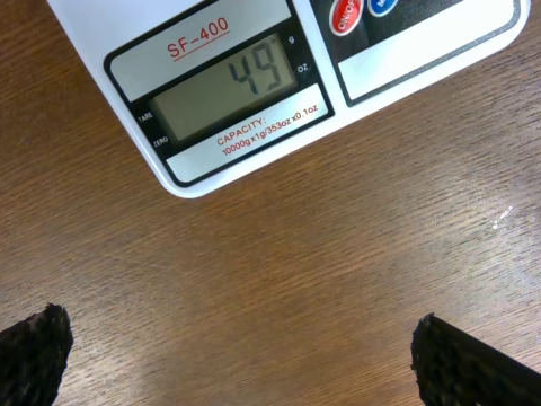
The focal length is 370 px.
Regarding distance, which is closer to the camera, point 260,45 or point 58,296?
point 260,45

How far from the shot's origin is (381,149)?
0.165 meters

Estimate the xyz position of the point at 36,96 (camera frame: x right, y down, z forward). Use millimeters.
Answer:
(-97, -44, 146)

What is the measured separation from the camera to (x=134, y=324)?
0.600 ft

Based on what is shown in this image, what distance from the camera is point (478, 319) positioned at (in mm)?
197

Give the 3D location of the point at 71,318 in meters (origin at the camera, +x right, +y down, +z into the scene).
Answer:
(-0.101, 0.059, 0.179)

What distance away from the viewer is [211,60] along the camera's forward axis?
5.09 inches

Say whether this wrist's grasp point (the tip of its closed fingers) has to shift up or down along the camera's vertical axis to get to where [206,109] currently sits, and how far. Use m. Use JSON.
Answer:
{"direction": "up", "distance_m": 0.069}

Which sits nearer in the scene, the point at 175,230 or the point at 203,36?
the point at 203,36

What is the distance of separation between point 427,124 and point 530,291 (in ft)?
0.351

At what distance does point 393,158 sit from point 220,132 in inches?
3.11

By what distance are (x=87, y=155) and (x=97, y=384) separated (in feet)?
0.414

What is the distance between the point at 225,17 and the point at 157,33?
0.079ft

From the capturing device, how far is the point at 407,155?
16.6cm

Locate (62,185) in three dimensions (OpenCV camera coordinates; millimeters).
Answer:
(-93, -8, 158)

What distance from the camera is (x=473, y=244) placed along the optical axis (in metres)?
0.183

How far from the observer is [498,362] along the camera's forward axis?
70 mm

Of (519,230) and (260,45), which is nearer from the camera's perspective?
(260,45)

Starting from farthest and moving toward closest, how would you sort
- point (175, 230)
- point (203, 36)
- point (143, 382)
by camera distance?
1. point (143, 382)
2. point (175, 230)
3. point (203, 36)

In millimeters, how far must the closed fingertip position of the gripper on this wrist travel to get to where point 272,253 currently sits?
82

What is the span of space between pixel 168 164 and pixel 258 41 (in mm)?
57

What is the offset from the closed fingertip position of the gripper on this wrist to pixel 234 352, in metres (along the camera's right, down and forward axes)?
(-0.013, 0.045, 0.097)

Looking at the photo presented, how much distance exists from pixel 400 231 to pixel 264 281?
0.070 metres

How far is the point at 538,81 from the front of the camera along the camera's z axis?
0.527 ft

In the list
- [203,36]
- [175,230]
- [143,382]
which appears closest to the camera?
[203,36]

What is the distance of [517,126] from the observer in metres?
0.166

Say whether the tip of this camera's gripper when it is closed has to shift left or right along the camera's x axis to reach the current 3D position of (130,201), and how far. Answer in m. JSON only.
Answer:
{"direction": "left", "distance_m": 0.058}
